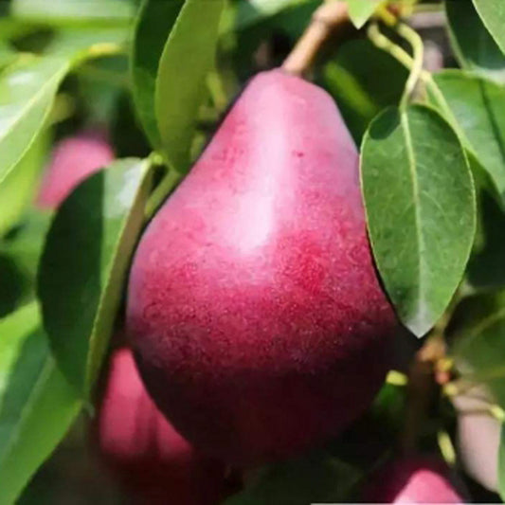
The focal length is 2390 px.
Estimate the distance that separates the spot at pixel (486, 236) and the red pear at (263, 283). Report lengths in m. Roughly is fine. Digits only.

0.08

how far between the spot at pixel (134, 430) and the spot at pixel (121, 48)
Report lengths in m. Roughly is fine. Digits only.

0.11

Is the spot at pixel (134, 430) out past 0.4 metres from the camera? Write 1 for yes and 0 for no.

1

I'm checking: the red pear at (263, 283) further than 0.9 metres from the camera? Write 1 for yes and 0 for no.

0

